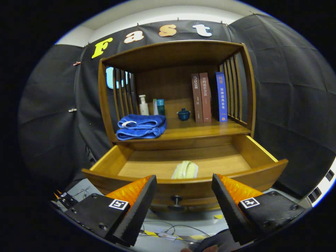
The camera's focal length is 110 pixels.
Which lies at a shorter distance from the camera: the white bottle at (143, 105) or the folded blue towel at (141, 126)?
folded blue towel

Is the teal cup at (160, 106) nearer the camera than the pulled-out drawer at (182, 182) is?
no

Which one's further back, pixel (227, 101) or the cabinet at (248, 87)?
pixel (227, 101)

Work out how far pixel (248, 111) is from the camera's viewpoint. Measure in m. Number only.
0.335

